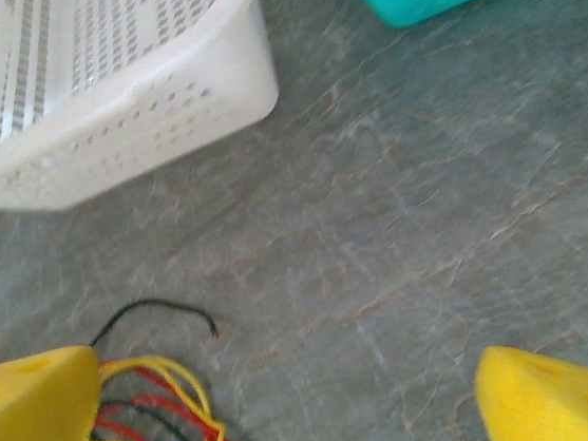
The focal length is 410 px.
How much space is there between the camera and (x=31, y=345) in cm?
28.8

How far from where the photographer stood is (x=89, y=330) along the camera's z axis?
0.886ft

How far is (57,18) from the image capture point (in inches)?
14.65

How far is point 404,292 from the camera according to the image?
19.7 centimetres

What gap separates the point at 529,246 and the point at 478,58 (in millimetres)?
101

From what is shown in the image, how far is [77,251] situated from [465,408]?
0.265 metres

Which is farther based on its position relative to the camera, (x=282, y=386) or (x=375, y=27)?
(x=375, y=27)

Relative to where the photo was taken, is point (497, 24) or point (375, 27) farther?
point (375, 27)

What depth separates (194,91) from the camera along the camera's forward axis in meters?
0.190

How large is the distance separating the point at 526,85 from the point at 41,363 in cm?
22.3

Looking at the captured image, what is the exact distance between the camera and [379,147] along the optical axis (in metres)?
0.222

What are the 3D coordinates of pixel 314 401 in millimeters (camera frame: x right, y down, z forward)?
(10, 87, 200)

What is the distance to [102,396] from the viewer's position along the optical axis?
251 mm

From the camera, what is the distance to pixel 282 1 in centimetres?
28.1

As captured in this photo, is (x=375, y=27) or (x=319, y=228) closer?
(x=319, y=228)

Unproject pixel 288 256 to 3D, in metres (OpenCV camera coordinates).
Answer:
(-0.003, 0.020, 0.226)

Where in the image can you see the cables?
[163, 404]

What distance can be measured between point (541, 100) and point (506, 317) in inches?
4.08
